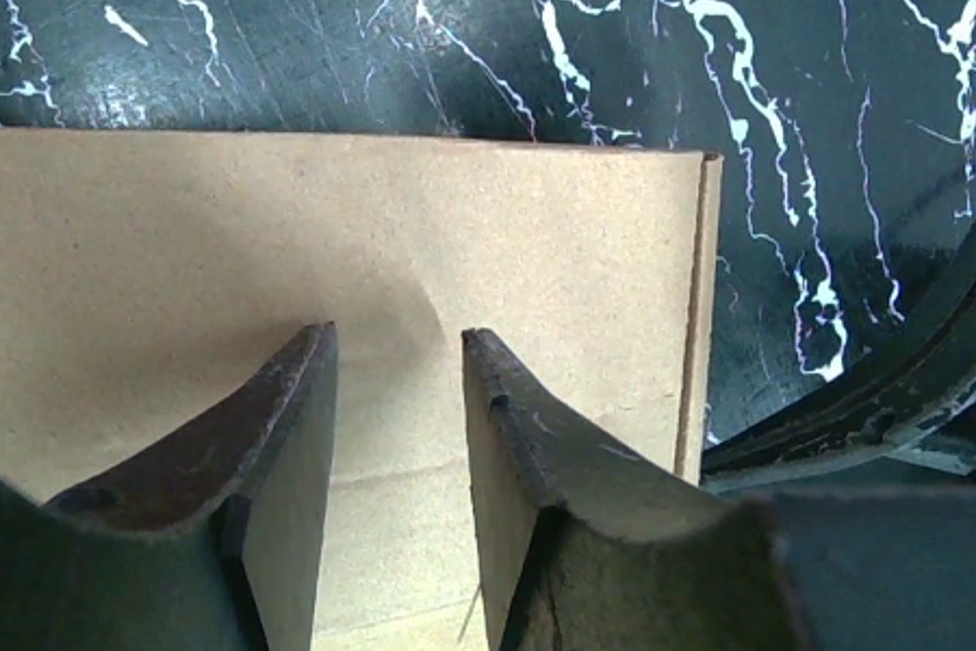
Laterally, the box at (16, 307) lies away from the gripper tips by 0.056 metres to the left.
